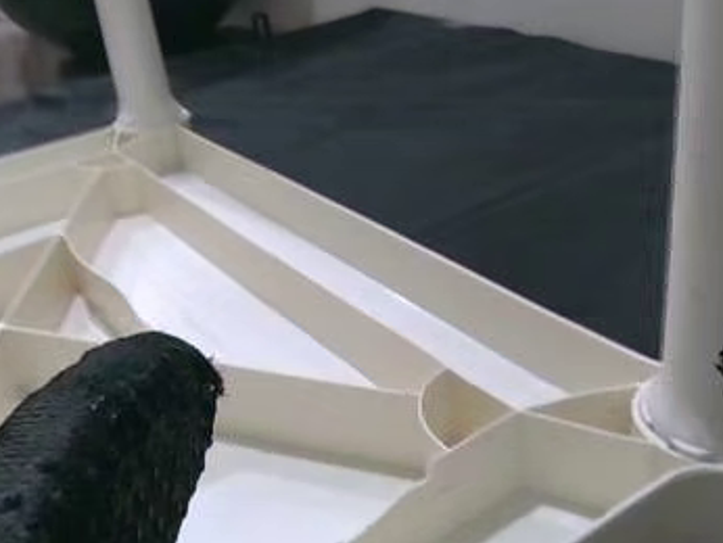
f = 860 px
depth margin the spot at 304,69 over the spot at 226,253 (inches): 16
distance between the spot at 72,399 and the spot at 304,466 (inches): 9
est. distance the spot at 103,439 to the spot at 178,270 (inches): 16
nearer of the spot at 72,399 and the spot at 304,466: spot at 72,399
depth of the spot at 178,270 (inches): 18
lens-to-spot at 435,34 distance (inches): 36
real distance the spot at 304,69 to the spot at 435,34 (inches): 6
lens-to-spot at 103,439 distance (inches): 3
